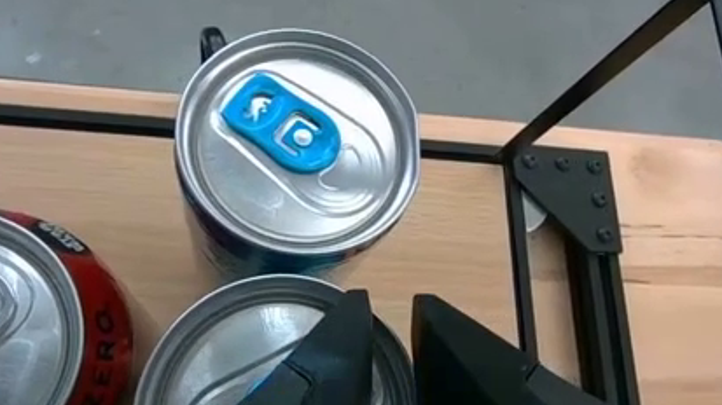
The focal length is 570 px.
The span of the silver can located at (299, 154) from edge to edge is 5.0 cm.
